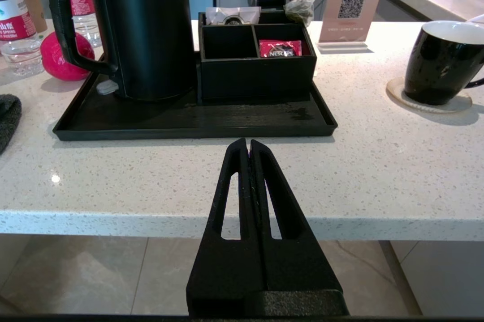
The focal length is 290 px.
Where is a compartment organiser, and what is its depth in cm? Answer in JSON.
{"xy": [256, 67], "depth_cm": 40.8}
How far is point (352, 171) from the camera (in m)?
0.33
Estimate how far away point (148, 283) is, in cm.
112.2
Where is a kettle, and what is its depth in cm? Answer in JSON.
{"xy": [147, 45], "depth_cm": 38.0}
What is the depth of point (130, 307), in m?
1.06
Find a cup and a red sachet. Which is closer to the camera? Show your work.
Cup: pixel (444, 62), depth ≈ 38.2 cm
Red sachet: pixel (280, 47), depth ≈ 45.1 cm
Comparison: 38.2 < 45.1
Answer: cup
